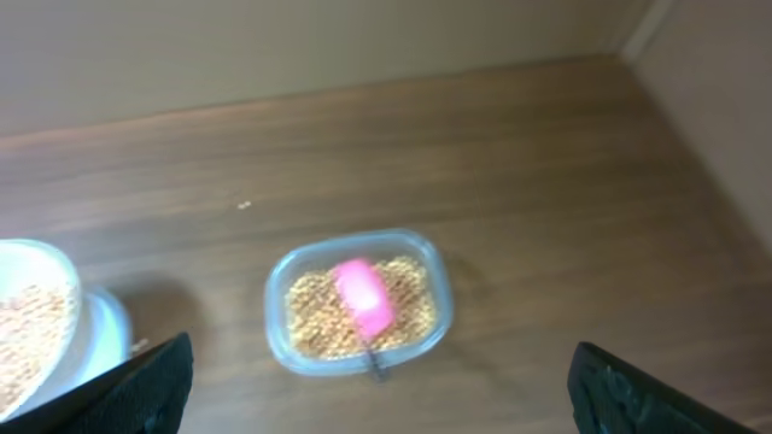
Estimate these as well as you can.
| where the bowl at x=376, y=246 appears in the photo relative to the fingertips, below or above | above |
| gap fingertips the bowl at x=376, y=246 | 288mm |
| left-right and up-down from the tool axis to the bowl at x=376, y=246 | 7mm to the left, 115mm down |
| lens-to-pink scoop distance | 337mm |
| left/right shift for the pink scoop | 20mm to the left |
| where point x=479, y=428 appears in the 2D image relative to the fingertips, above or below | below |
